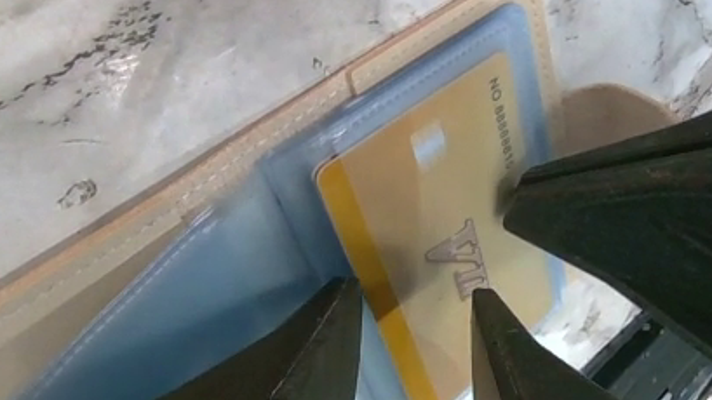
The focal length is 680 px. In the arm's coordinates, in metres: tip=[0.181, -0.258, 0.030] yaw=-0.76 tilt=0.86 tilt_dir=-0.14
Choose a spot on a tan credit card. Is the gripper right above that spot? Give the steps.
Tan credit card: pixel (411, 195)
Spot straight below the gripper: (380, 289)
Error right in the image ≈ 0.010 m
Error up in the image ≈ 0.020 m
Image right, in the arm's axes = (cos(yaw), sin(yaw)) = (cos(-0.76), sin(-0.76)) = (0.725, -0.689)
Image up, in the arm's axes = (-sin(yaw), cos(yaw)) = (0.689, 0.725)
Move = error right × image right + error up × image up = 0.010 × (0.725, -0.689) + 0.020 × (0.689, 0.725) = (0.021, 0.008) m
Target = tip + move = (0.181, -0.258) + (0.021, 0.008) = (0.202, -0.250) m
Length of the move = √(0.021² + 0.008²) = 0.022 m
Lined up (within 0.02 m)? 0.022 ≥ 0.02, so no
